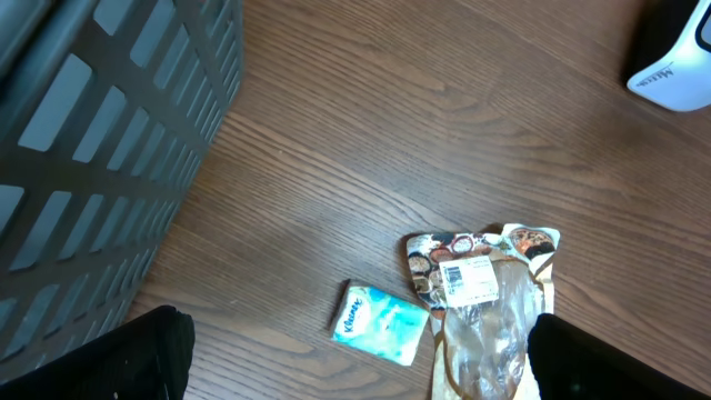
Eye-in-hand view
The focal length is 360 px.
Input: For the surface at column 277, row 97 and the grey basket near column 100, row 132, which is farther from the camera?
Output: the surface at column 277, row 97
Input: the camera and the surface at column 619, row 228 less than 30 inches apart?
Output: yes
Input: Could you estimate how far the surface at column 406, row 349 is from the camera (inches)?
Output: ~12.3 inches
Input: Would you say the surface at column 466, row 233 lies more than 28 inches from where the camera is?
Output: no
Input: Say whether the surface at column 506, row 183 is located less than 9 inches from the camera that shot this.
Output: no
Input: Tell me how far it is between the surface at column 506, row 183 and the grey basket near column 100, row 132. I need it in inches.
Output: ~13.6 inches
Input: What's the camera depth reading for the surface at column 300, row 237 (inches)?
Output: ~13.1 inches
